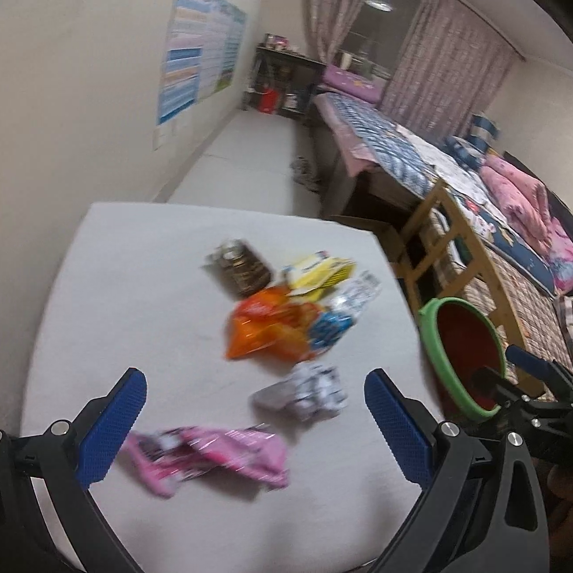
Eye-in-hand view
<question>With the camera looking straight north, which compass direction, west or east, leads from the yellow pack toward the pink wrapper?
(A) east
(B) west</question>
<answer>B</answer>
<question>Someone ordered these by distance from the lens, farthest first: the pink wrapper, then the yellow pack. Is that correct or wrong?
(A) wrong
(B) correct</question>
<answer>A</answer>
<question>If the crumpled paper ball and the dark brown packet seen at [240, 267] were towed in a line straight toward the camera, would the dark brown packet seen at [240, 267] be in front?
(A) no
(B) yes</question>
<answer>A</answer>
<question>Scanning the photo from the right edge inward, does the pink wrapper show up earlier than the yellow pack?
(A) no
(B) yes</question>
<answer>A</answer>
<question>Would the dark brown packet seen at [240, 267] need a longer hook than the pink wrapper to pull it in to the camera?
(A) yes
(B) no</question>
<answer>A</answer>
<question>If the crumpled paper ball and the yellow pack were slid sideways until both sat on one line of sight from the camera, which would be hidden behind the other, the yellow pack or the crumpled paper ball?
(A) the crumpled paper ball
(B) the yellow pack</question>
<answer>B</answer>
